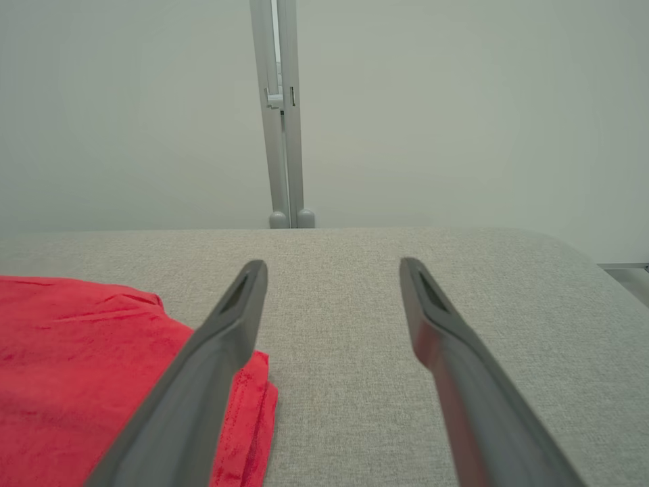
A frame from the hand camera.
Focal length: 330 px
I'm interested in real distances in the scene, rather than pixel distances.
est. distance the spot at (x=648, y=203) to the spot at (x=253, y=74): 89.1cm.
range to the spot at (x=362, y=241): 40.3cm.
the spot at (x=19, y=164) camera range: 64.7cm.
larger camera distance the spot at (x=144, y=209) or the spot at (x=365, y=351): The spot at (x=144, y=209).
measured depth of the spot at (x=253, y=74): 58.0cm.
the spot at (x=505, y=291)/the spot at (x=648, y=203) closer to camera: The spot at (x=505, y=291).
